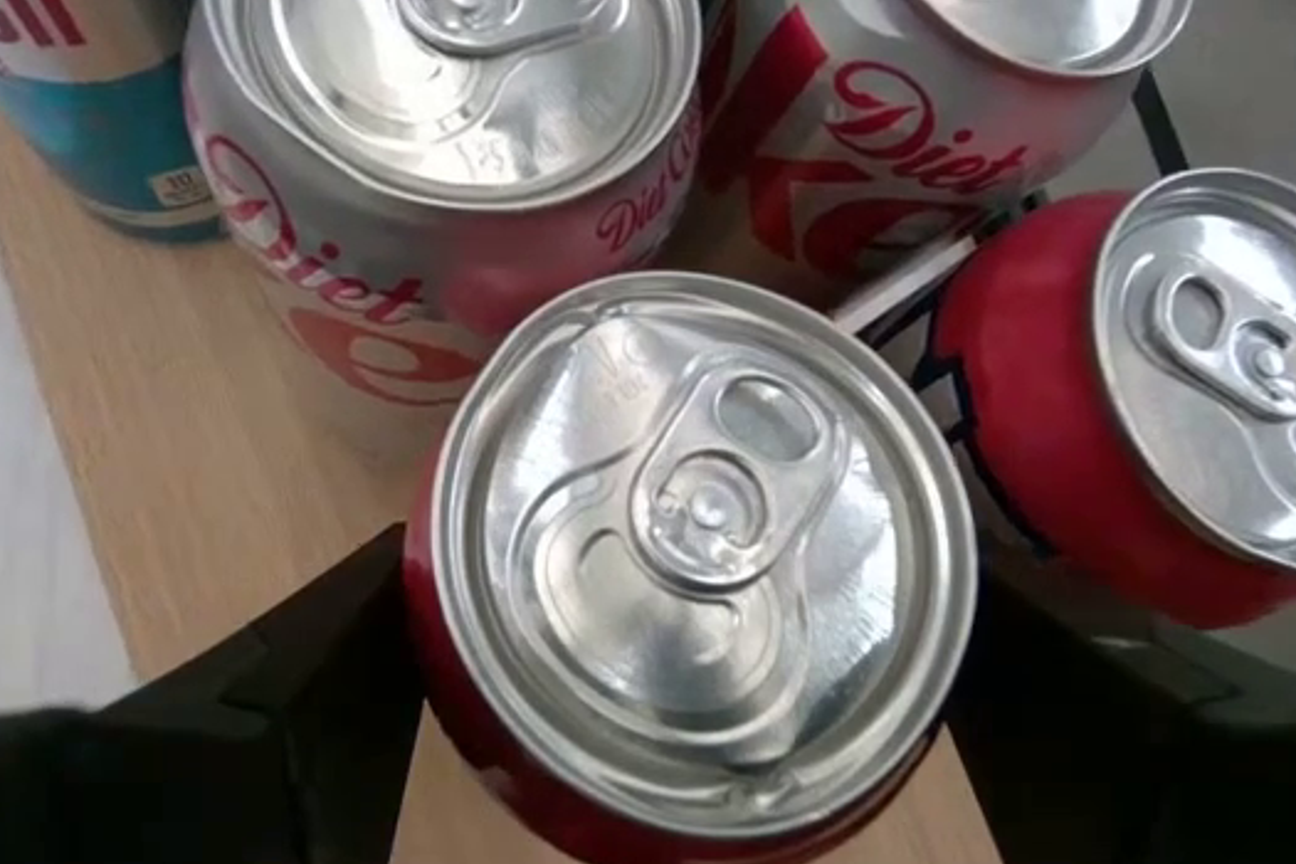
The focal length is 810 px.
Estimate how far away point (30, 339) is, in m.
0.188
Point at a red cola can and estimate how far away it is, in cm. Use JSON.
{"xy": [1144, 354], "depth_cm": 10.1}
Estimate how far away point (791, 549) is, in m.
0.079
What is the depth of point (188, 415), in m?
0.191
